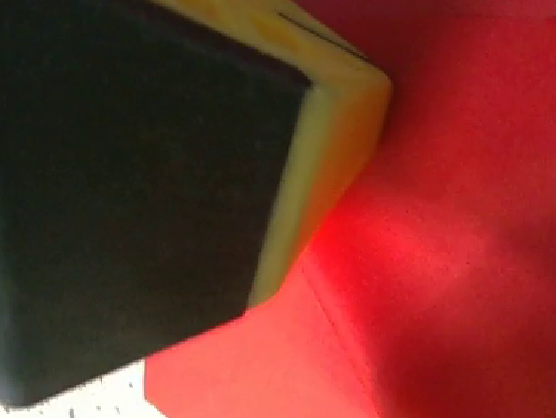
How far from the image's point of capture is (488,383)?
9.2cm

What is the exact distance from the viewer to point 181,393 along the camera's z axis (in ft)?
0.470

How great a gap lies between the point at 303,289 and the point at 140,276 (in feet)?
0.171

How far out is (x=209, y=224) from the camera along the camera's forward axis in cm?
6.7

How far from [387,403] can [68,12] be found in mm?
86

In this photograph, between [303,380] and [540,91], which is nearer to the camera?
[540,91]

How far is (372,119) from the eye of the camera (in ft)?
0.291

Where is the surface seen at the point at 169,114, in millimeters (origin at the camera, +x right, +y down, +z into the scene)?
(-10, -9, 55)

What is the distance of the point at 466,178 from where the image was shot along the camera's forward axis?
0.091 metres

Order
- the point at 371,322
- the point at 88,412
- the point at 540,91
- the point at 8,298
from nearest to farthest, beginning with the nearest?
1. the point at 8,298
2. the point at 540,91
3. the point at 371,322
4. the point at 88,412

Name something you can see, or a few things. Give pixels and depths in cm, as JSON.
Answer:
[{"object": "paper", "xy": [469, 258], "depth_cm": 9.2}]

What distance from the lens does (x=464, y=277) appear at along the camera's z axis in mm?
93

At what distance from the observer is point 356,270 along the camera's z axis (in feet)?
0.347

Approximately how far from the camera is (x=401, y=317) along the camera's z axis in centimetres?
10.1

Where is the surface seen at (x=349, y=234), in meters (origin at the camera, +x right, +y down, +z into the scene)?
(0.013, 0.005, 0.106)

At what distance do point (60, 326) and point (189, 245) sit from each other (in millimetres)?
18

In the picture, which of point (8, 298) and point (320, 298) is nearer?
point (8, 298)
